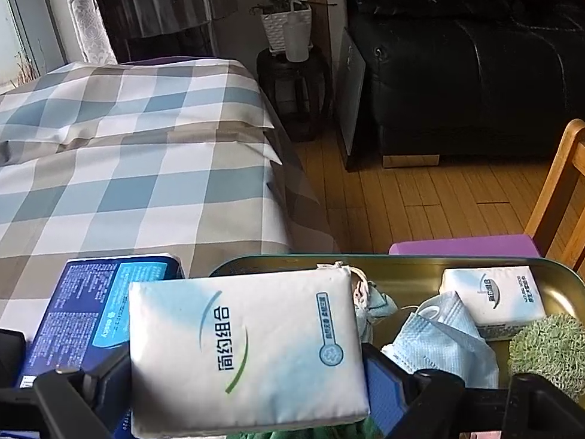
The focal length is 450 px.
From the lens, the gold metal tray near [410, 279] is about 12.7 in away.
The camera depth at the white tissue pack near [264, 352] is 4.6 in.
The physical width of the white tissue pack near [264, 352] comes out to 1.7 in.
Along its longest axis, the white tissue pack near [264, 352] measures 2.4 in.
